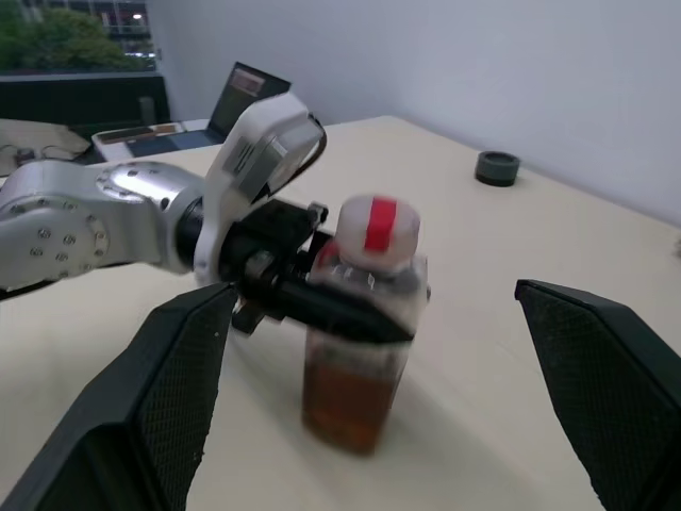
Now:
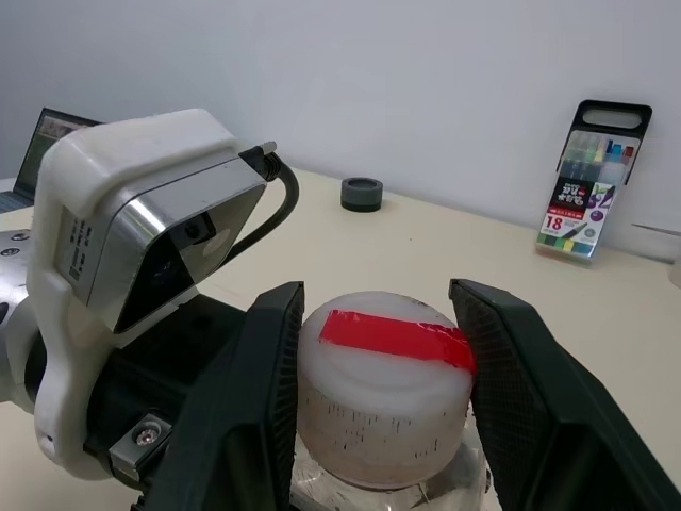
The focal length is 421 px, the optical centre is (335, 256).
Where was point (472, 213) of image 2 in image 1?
[615, 202]
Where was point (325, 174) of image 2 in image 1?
[465, 144]
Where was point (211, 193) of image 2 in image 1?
moved
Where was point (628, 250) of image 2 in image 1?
out of view
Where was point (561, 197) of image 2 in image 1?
out of view
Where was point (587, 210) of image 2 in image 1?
out of view
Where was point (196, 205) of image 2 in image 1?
moved
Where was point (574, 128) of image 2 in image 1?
out of view
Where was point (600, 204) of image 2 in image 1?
out of view
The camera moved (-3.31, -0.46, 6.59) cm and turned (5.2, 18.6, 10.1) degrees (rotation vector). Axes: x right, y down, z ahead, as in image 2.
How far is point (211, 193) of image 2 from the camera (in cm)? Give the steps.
In image 1: it moved, so can't triangulate
Depth by eye: about 10.1 cm
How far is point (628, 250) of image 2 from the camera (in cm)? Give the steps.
In image 1: out of view, so can't triangulate
Depth by eye: about 55.8 cm
